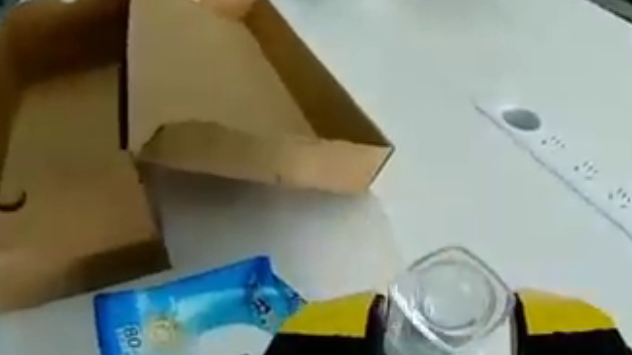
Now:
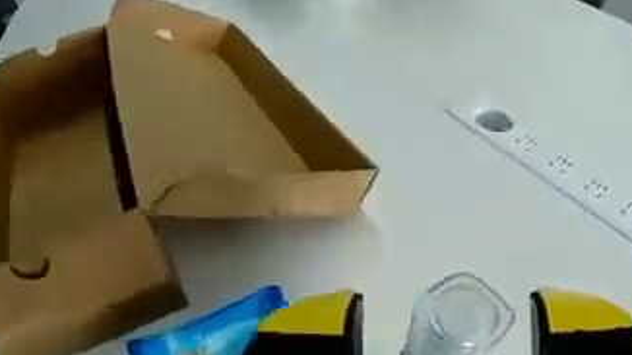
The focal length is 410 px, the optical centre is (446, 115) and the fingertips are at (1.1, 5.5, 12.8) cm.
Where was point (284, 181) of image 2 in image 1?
[289, 144]
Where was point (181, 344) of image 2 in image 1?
[152, 305]
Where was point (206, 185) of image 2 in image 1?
[203, 134]
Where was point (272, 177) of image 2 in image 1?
[277, 137]
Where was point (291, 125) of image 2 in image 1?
[307, 94]
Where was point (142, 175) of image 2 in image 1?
[137, 119]
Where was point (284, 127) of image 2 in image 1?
[299, 95]
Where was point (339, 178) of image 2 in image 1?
[350, 151]
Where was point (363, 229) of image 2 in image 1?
[372, 212]
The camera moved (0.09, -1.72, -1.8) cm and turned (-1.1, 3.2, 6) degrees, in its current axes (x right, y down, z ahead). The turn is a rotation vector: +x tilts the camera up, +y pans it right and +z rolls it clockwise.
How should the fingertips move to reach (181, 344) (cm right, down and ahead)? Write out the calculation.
Match in image 1: (152, 305)
Lens distortion: too large to triangulate
Depth ≈ 15.1 cm
Right of the camera ≈ -13.5 cm
Down from the camera ≈ 11.7 cm
Offset = (right, down, depth) − fingertips = (-13.5, 11.7, 15.1) − (1.1, 5.5, 12.8) = (-14.6, 6.2, 2.3) cm
Between the fingers? no
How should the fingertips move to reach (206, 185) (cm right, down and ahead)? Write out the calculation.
Match in image 1: (203, 134)
Lens distortion: too large to triangulate
Depth ≈ 17.3 cm
Right of the camera ≈ -11.7 cm
Down from the camera ≈ 3.4 cm
Offset = (right, down, depth) − fingertips = (-11.7, 3.4, 17.3) − (1.1, 5.5, 12.8) = (-12.8, -2.1, 4.5) cm
Between the fingers? no
